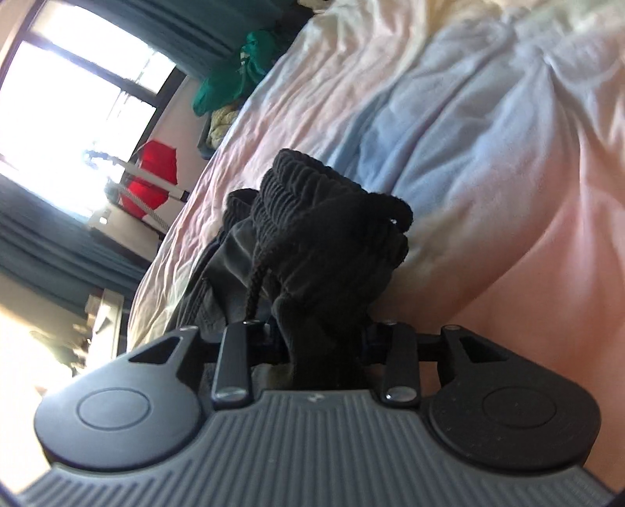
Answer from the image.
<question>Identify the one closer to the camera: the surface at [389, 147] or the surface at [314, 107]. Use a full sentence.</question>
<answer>Of the surface at [314, 107] and the surface at [389, 147], the one nearer the lens is the surface at [389, 147].</answer>
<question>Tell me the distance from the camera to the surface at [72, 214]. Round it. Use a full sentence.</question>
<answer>Looking through the camera, the surface at [72, 214] is about 141 cm away.</answer>
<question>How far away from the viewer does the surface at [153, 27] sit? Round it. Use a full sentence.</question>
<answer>From the viewpoint of this photo, the surface at [153, 27] is 111 cm away.</answer>
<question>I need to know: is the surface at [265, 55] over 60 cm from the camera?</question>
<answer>Yes.</answer>
